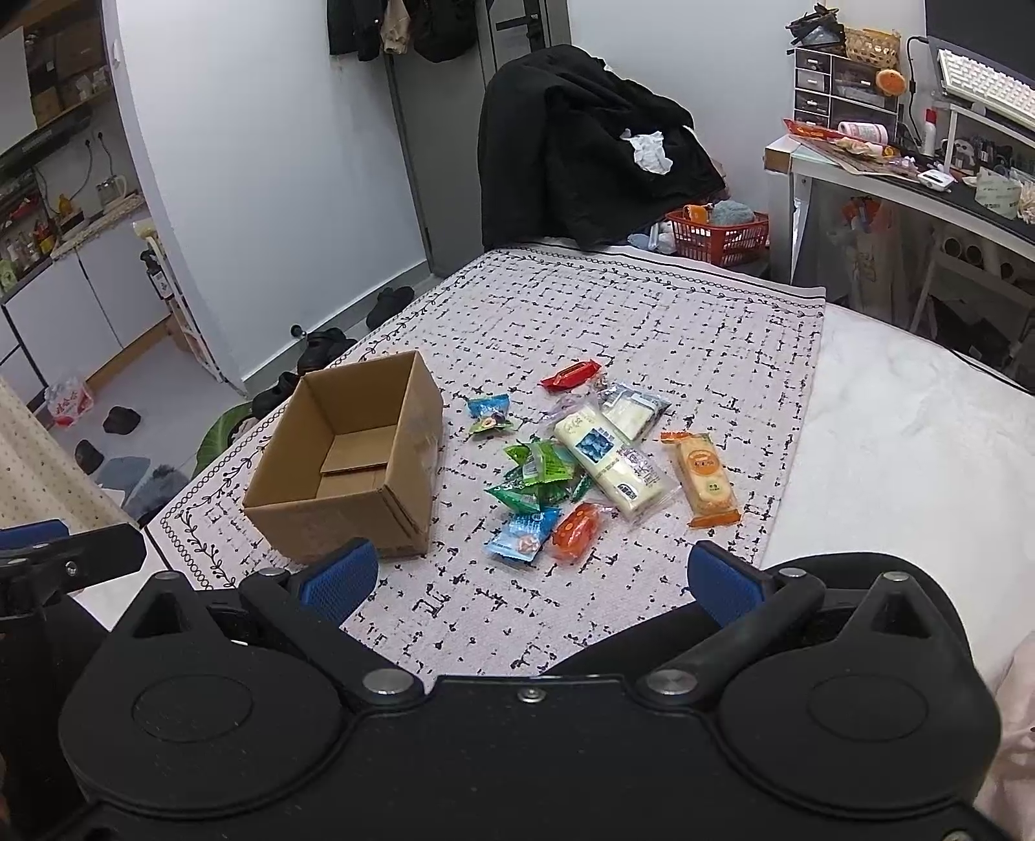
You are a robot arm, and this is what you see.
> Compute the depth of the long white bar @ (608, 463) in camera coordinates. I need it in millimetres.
The long white bar @ (608, 463) sits about 431 millimetres away.
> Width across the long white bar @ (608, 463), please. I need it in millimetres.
About 47 millimetres, judging by the image.
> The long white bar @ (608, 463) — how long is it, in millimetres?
Roughly 118 millimetres.
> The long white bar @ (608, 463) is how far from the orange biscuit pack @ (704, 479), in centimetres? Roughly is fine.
Estimated: 9 centimetres.
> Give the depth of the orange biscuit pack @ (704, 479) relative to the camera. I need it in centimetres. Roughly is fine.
About 41 centimetres.
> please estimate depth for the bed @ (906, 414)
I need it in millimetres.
Around 460 millimetres.
